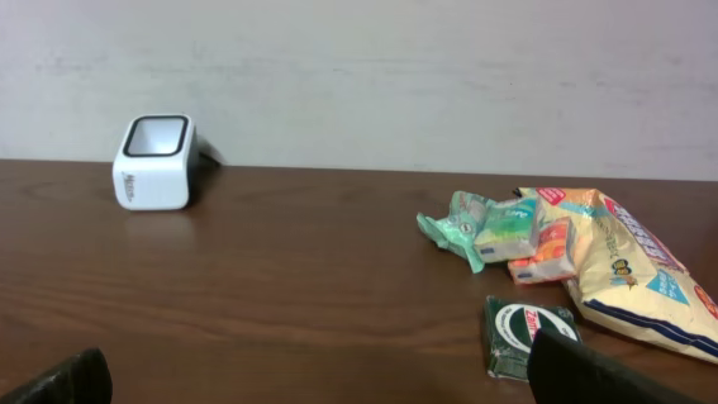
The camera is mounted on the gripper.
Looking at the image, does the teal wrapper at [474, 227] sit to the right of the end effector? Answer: Yep
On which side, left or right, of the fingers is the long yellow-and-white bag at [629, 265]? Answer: Easy: right.
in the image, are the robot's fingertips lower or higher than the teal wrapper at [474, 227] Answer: In the image, the robot's fingertips appear lower than the teal wrapper at [474, 227].
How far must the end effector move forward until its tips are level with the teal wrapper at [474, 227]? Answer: Approximately 30.9 cm.
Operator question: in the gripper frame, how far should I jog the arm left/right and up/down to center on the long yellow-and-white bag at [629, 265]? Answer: Shift 25.3 cm right and 9.1 cm down.
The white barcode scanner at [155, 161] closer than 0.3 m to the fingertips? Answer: Nope
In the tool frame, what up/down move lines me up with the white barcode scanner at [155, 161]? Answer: Shift 5.9 cm down.
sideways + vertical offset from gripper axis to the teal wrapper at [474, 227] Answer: Shift 16.6 cm right and 10.3 cm down.
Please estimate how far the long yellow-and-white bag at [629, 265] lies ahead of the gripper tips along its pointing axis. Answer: Roughly 21.1 cm ahead of the tips.
